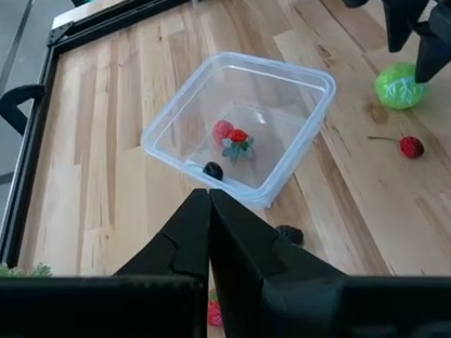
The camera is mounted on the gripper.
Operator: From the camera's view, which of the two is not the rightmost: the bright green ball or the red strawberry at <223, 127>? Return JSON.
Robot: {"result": "the red strawberry"}
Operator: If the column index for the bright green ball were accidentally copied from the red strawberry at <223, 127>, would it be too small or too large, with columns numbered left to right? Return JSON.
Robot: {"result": "too small"}
